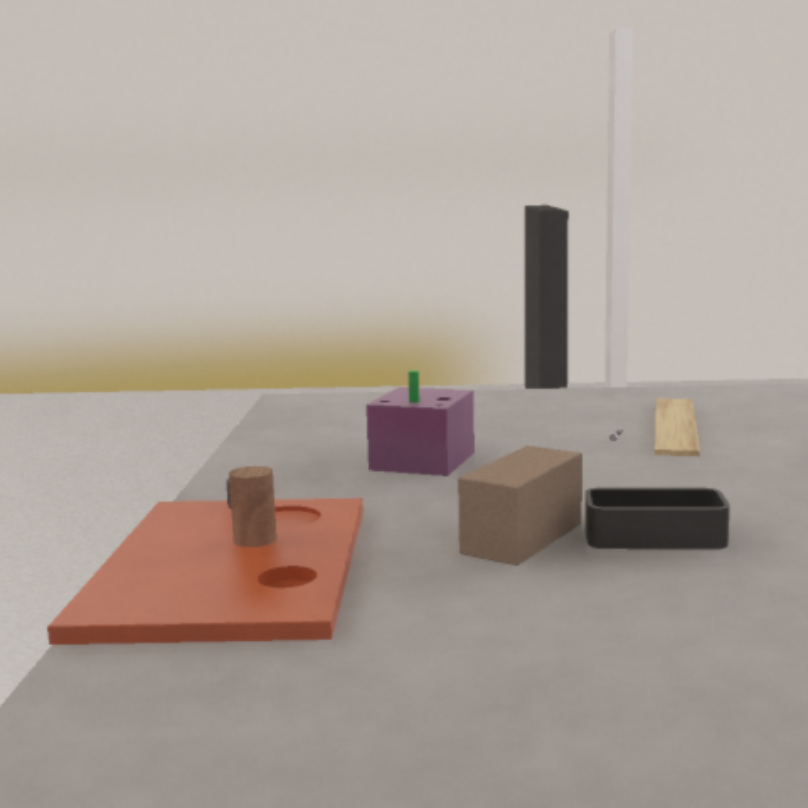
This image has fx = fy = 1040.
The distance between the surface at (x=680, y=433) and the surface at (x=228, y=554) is 0.422 m.
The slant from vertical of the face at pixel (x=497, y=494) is 1°.
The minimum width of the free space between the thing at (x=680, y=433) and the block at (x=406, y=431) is 0.141 m.
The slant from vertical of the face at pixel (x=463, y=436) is 0°.
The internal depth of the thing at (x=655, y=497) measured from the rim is 0.022 m.
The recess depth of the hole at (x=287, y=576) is 0.008 m.
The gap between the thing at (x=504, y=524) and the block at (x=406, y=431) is 0.106 m.
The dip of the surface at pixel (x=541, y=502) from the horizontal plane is 90°.
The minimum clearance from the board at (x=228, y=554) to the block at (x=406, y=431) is 0.093 m.
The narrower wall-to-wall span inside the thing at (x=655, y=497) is 0.037 m.
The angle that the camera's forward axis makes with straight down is 78°.
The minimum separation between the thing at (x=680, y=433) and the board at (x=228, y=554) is 0.252 m.
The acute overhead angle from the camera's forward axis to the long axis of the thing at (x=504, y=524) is 35°.
